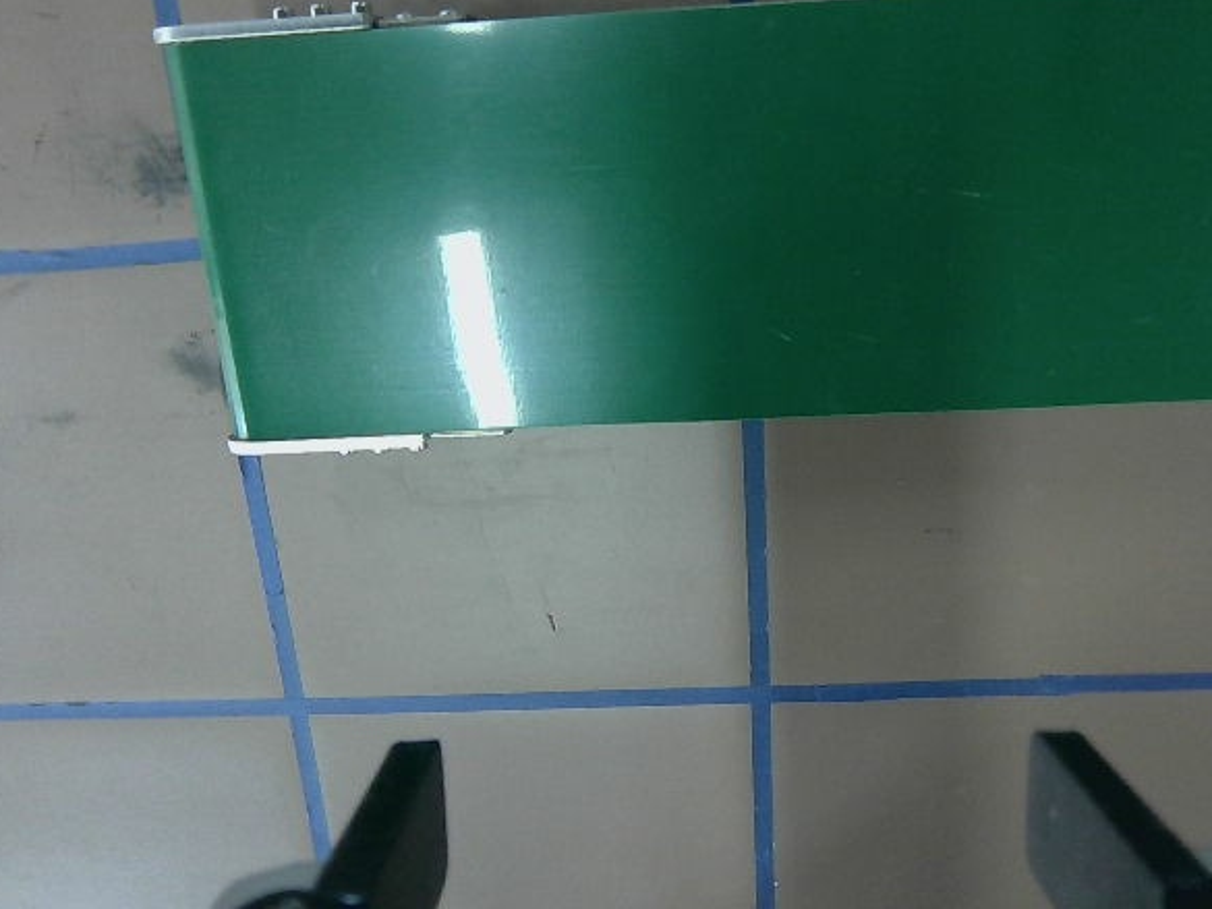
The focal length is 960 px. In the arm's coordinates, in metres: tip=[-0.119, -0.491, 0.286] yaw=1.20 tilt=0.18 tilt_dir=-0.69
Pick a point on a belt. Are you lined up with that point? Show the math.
Belt: pixel (815, 206)
Where the gripper would land: (718, 410)
Error right in the picture ≈ 0.034 m
Error up in the picture ≈ 0.078 m
Picture right, in the arm's axes = (cos(yaw), sin(yaw)) = (cos(1.20), sin(1.20)) = (0.362, 0.932)
Picture up, in the arm's axes = (-sin(yaw), cos(yaw)) = (-0.932, 0.362)
Move = error right × picture right + error up × picture up = 0.034 × (0.362, 0.932) + 0.078 × (-0.932, 0.362) = (-0.060, 0.060) m
Target = tip + move = (-0.119, -0.491) + (-0.060, 0.060) = (-0.179, -0.431) m
Length of the move = √((-0.060)² + 0.060²) = 0.085 m
Lined up (within 0.02 m)? 0.085 ≥ 0.02, so no
